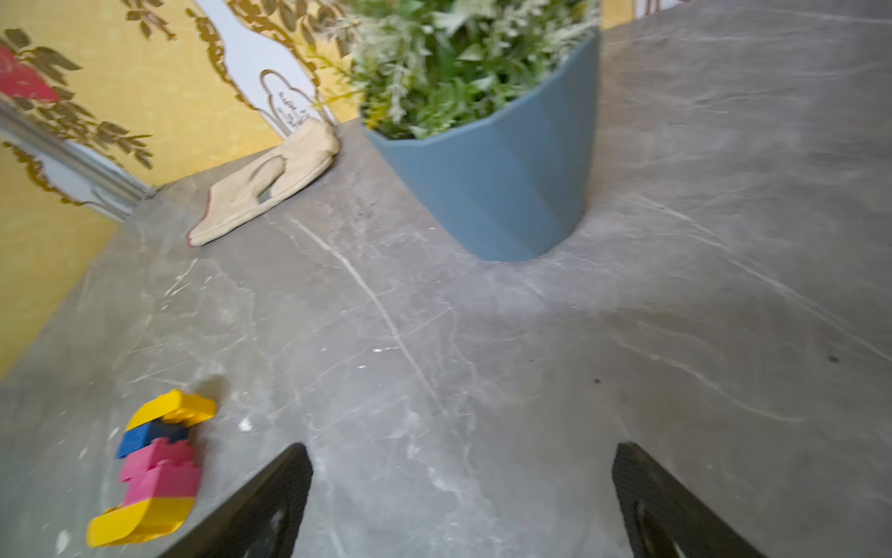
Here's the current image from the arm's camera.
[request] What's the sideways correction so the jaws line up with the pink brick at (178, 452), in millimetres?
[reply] 234 mm left
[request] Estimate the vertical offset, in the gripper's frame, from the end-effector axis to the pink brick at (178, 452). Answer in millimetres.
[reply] 149 mm down
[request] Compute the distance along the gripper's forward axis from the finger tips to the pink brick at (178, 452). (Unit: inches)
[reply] 4.4 in
